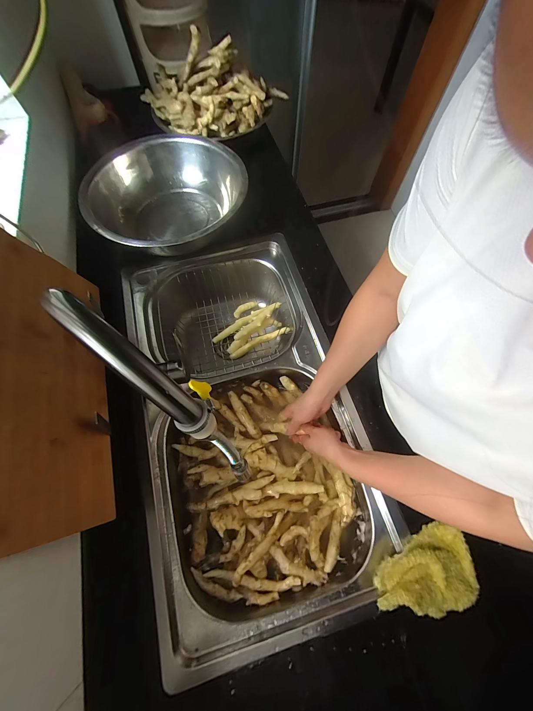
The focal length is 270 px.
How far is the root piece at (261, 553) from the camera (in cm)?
46.9
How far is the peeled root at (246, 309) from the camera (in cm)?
73.1
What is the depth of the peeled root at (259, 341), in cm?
68.3
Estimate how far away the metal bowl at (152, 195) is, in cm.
68.0
